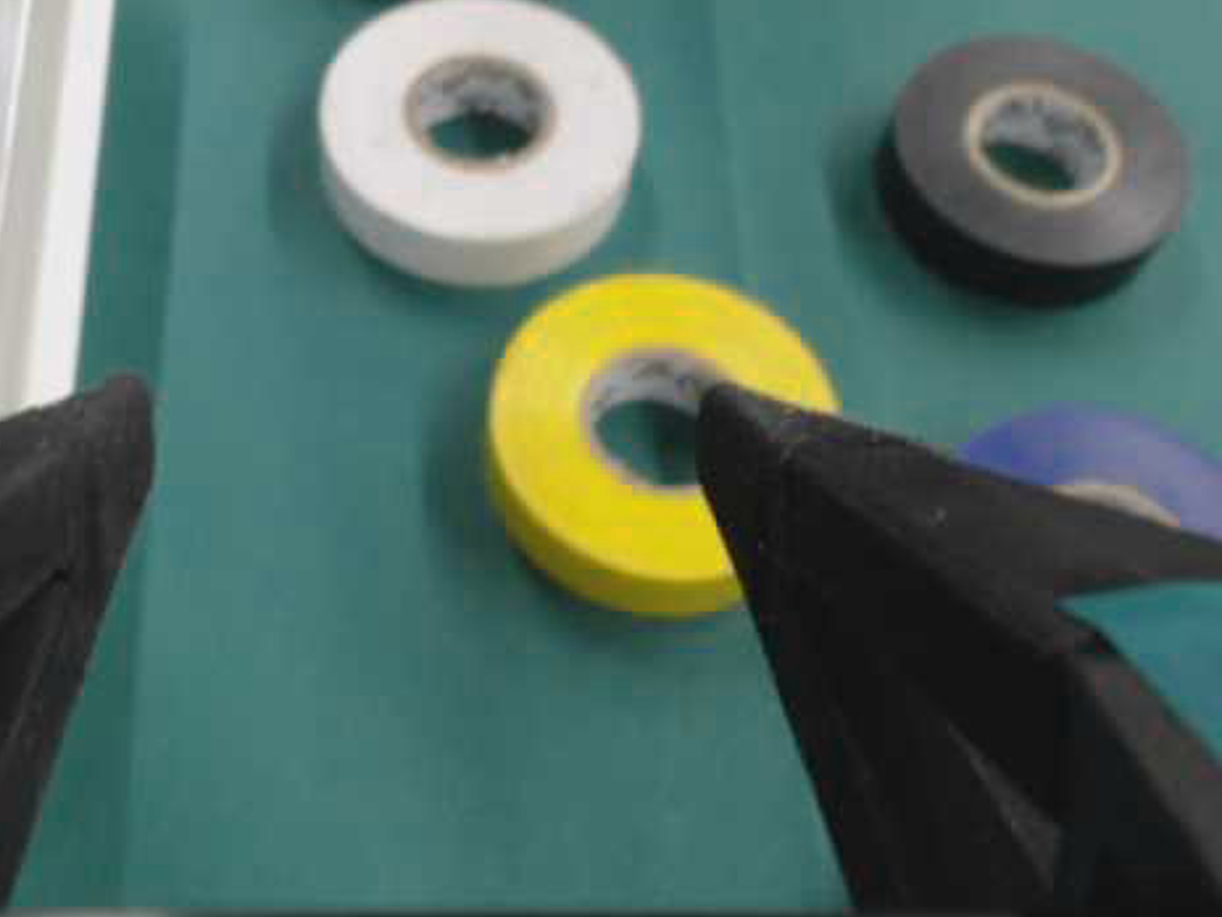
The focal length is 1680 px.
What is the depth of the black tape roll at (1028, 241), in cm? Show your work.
Actual size ≈ 6.8 cm
Opposite edges: (893, 123), (1178, 218)
Size in the image = √((1178 − 893)² + (218 − 123)²) = 300 px
Distance = focal length × actual size / size in the image = 1680 × 6.8 / 300 = 38.1 cm
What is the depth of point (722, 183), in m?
0.413
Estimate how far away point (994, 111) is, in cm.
40.5
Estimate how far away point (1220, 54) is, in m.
0.441
